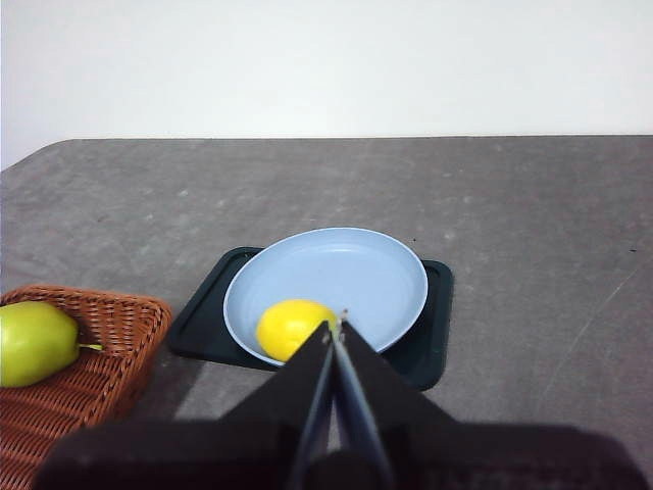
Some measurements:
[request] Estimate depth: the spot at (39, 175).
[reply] around 33.3 inches
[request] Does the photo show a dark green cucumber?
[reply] no
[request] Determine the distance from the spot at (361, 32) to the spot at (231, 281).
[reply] around 17.5 inches
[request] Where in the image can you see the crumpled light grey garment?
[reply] not visible
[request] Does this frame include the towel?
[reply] no
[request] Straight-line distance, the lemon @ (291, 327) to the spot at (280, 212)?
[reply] around 11.2 inches
